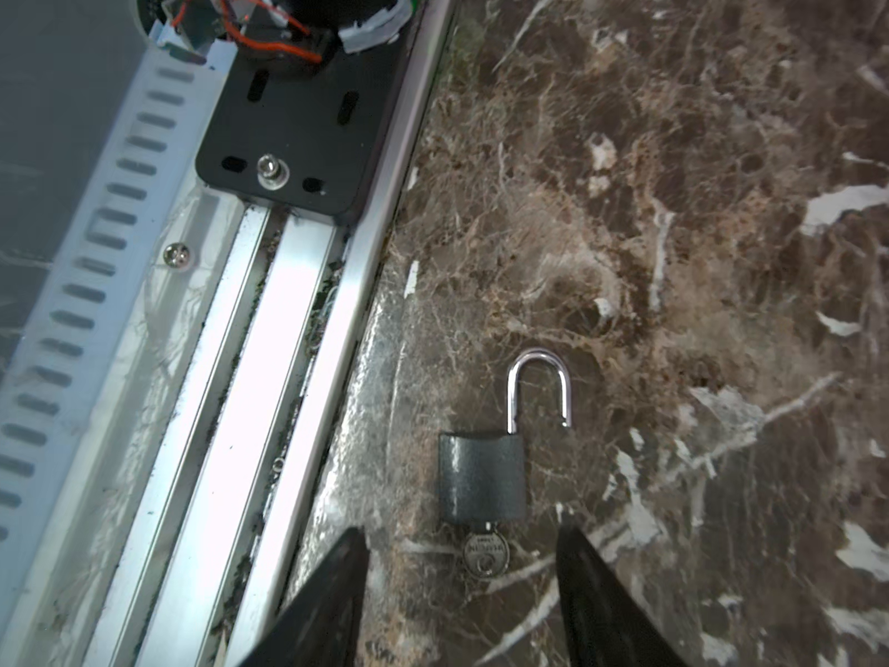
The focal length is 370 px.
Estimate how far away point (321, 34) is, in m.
0.154
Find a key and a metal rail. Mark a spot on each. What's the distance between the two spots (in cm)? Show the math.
Key: pixel (485, 554), depth ~ 13.7 cm
Metal rail: pixel (286, 323), depth ~ 15.3 cm
Offset in the image plane ~ 11.3 cm
Depth offset = 15.3 - 13.7 = 1.6 cm
Distance = sqrt(offset in the image plane**2 + depth offset**2) = sqrt(11.3**2 + 1.6**2) = 11.4 cm
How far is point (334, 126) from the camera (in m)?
0.155
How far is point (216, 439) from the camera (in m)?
0.146
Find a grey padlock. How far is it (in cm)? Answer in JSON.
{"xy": [482, 479], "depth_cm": 13.2}
